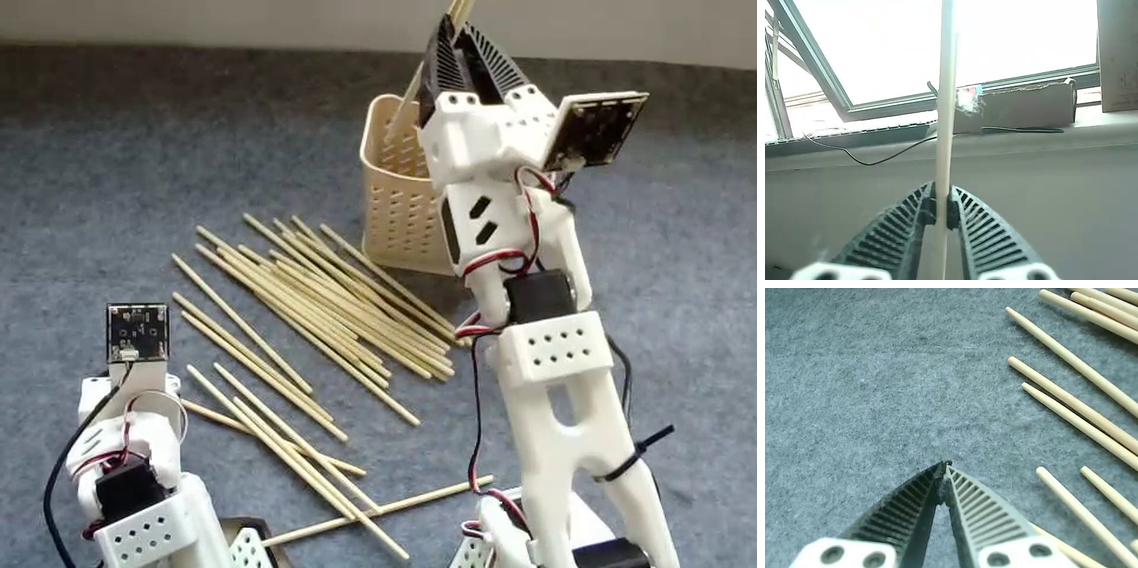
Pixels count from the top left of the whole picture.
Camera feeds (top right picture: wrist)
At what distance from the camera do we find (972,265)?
0.267 ft

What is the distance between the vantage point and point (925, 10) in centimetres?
66.1

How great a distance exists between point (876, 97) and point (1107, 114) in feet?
2.36

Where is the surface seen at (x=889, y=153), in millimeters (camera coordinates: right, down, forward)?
(-114, 22, 437)

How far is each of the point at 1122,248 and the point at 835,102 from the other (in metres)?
0.88

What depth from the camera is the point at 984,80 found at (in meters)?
0.76

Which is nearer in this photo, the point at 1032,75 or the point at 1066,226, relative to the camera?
the point at 1066,226

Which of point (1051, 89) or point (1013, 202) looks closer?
point (1051, 89)

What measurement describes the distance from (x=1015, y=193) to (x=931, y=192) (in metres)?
0.31

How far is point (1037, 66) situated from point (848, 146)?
512 millimetres

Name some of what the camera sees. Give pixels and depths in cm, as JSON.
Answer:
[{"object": "chopstick", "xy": [946, 116], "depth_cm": 11.9}]

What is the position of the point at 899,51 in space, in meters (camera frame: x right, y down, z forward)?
(-0.170, -0.256, 0.758)

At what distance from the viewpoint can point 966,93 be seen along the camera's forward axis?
1.143 feet

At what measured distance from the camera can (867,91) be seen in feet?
2.89

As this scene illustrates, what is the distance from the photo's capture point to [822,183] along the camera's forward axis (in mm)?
524

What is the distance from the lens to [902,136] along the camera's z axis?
0.42 m

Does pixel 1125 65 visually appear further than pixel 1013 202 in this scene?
No

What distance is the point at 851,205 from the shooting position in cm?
51.3
